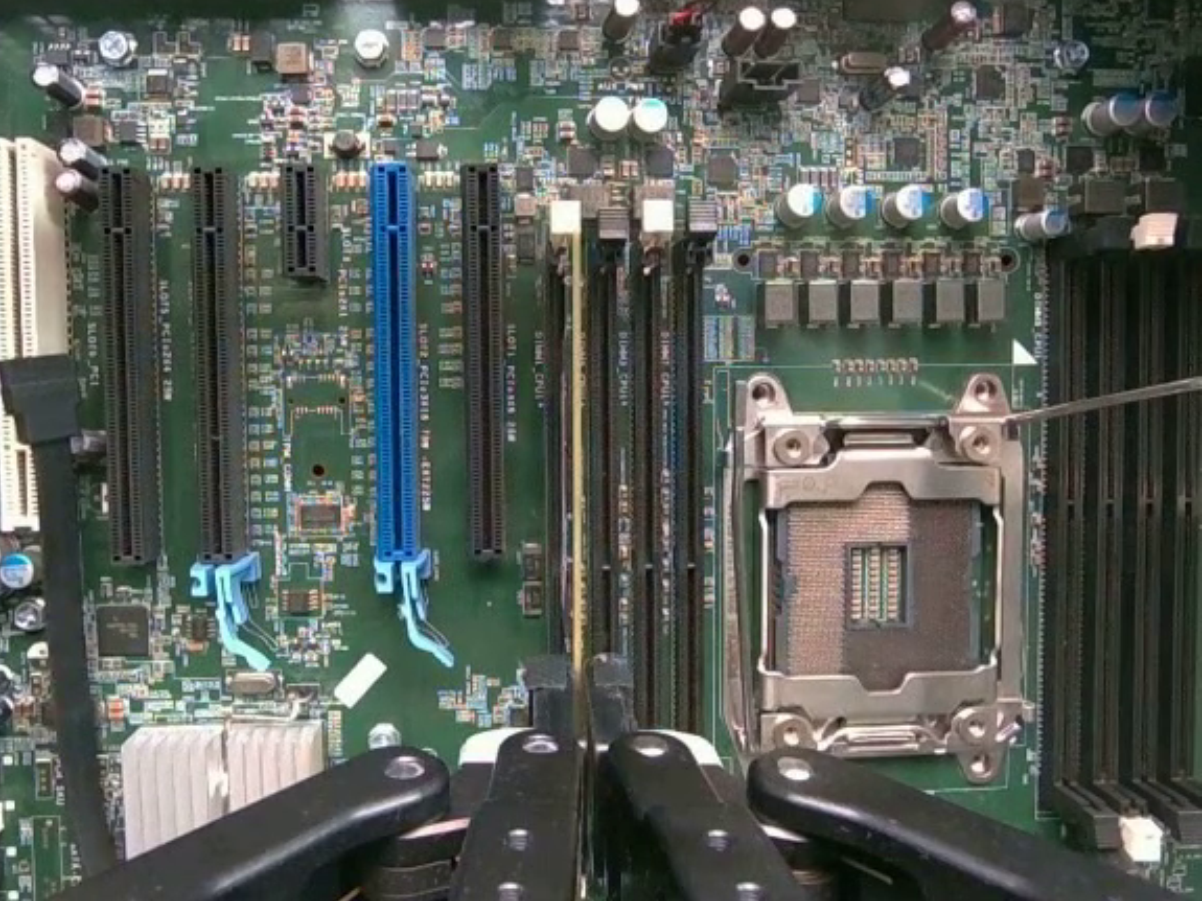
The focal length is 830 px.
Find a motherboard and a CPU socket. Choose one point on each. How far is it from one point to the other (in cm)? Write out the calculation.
Motherboard: pixel (517, 329), depth: about 19.7 cm
CPU socket: pixel (874, 538), depth: about 20.0 cm
Gap across the image: about 10.1 cm
Depth gap = 20.0 - 19.7 = 0.3 cm
Total distance = sqrt(gap across the image^2 + depth gap^2) = sqrt(10.1^2 + 0.3^2) = 10.1 cm
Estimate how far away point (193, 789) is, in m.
0.187
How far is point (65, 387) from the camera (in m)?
0.177
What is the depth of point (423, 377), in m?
0.196
